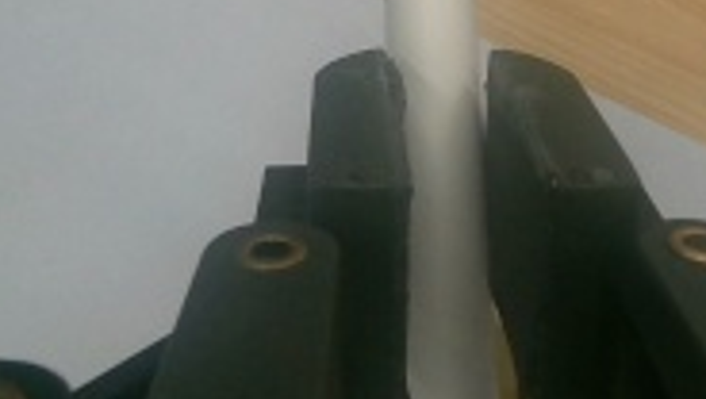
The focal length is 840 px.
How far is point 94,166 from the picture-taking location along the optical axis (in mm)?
286

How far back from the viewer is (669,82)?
307mm

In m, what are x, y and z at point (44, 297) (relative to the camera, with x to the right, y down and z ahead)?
(-0.095, 0.030, 0.263)

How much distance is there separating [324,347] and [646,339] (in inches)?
1.11

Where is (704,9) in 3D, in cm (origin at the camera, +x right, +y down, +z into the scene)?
(14.0, -7.6, 32.3)

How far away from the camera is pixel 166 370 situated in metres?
0.06

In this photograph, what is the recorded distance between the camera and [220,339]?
6.5 centimetres

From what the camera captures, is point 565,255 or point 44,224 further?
point 44,224

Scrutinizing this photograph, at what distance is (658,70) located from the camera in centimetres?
31.0

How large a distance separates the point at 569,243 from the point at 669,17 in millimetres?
276

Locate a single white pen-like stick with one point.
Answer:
[435,32]

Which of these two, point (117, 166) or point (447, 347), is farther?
point (117, 166)

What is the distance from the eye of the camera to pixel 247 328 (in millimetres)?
66

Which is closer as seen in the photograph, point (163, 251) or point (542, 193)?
point (542, 193)

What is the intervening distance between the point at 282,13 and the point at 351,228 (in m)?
0.25

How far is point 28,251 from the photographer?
272 mm

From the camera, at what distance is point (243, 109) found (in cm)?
29.2

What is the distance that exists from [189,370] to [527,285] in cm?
3.7
